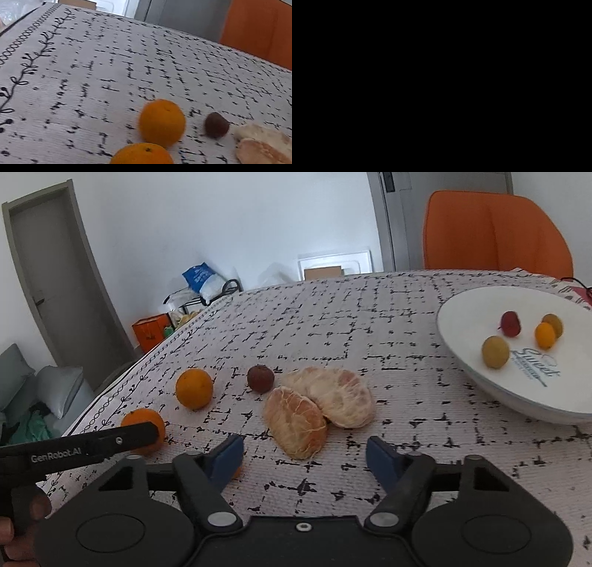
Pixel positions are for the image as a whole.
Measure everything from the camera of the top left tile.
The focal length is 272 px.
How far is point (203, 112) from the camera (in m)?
0.283
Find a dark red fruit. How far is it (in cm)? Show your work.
Location: (216, 125)
Edge pixels: (206, 136), (223, 117)
Size in the image = √((223 - 206)² + (136 - 117)²) = 25 px
Real size ≈ 2.4 cm
Distance = focal length × real size / size in the image = 272 × 2.4 / 25 = 26.1 cm
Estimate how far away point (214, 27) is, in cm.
173.6
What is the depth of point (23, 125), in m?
0.191
